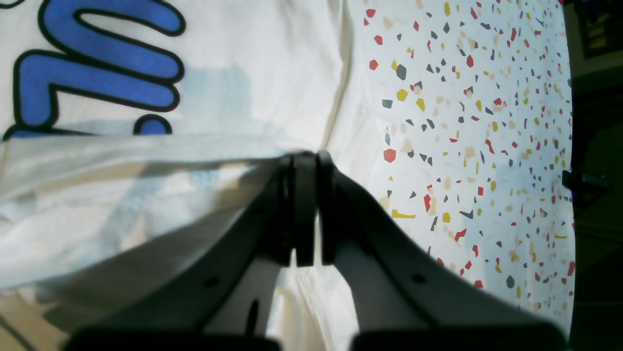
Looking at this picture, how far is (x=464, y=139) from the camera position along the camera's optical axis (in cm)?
28.9

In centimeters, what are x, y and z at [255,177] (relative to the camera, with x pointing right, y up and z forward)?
(-3.2, -0.1, 15.0)

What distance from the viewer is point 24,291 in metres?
0.12

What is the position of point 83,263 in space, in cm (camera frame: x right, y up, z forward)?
(-10.7, -4.1, 12.4)

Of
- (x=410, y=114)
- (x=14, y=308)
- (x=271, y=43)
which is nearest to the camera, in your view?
(x=14, y=308)

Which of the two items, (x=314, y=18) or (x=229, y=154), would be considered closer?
(x=229, y=154)

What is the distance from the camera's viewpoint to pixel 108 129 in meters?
0.14

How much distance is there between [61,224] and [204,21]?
139mm

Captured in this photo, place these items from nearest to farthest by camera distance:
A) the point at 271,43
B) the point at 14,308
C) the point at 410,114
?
the point at 14,308 < the point at 271,43 < the point at 410,114

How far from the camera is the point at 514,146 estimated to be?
335 millimetres

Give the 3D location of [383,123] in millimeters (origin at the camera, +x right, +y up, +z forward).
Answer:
(62, 46, 234)

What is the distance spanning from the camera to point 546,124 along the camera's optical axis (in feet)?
1.24

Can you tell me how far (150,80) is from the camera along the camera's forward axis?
152 millimetres

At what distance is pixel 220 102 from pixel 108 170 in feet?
0.24

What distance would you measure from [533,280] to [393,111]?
29.9 centimetres

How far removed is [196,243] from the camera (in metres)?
0.14

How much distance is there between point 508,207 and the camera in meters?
0.32

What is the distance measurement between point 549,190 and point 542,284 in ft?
0.42

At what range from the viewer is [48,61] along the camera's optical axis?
13.0cm

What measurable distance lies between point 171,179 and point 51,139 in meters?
0.06

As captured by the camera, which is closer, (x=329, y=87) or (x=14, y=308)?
(x=14, y=308)

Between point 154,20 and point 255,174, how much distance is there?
109 mm

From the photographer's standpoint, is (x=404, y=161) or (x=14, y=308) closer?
(x=14, y=308)
